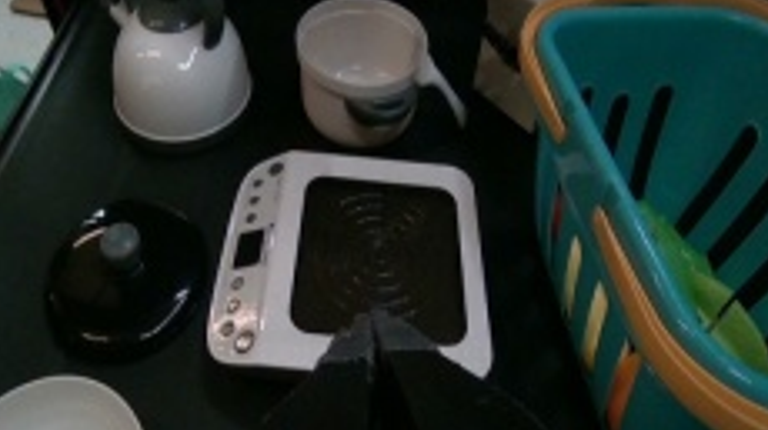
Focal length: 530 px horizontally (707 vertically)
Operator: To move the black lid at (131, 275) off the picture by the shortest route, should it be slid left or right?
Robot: left
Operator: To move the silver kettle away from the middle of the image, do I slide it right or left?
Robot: left
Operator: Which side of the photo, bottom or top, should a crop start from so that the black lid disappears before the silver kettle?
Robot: bottom
